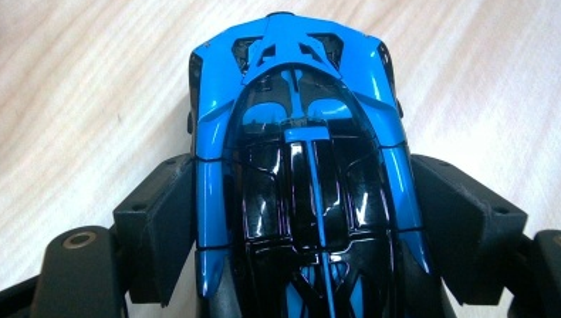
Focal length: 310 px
Looking through the camera, the blue toy car near x=300, y=169 is about 3 inches away.
In camera coordinates, the spot at pixel x=145, y=146 has a depth of 5 inches.
In this photo, of the spot at pixel x=121, y=182 and the spot at pixel x=307, y=271, the one closer to the camera is the spot at pixel x=307, y=271.
Between the blue toy car near x=300, y=169 and the spot at pixel x=307, y=271, the distance is 1 inch.
From the viewpoint of this photo, the spot at pixel x=144, y=67 is 6 inches away.
The depth of the spot at pixel x=314, y=189 is 3 inches.
distance from the spot at pixel x=74, y=110 to the spot at pixel x=314, y=189 is roughly 5 inches
The spot at pixel x=440, y=92 is at a depth of 6 inches.
